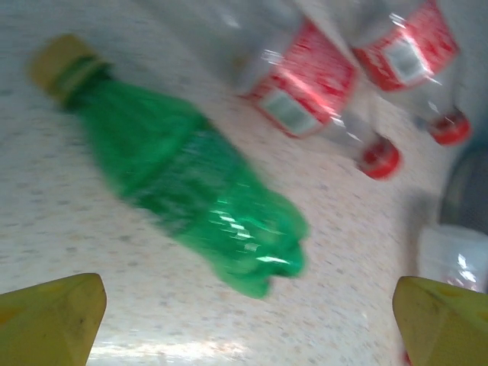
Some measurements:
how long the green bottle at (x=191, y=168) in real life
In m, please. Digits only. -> 0.16
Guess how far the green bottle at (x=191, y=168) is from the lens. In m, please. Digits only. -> 0.13
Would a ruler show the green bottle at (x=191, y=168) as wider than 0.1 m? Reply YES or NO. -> NO.
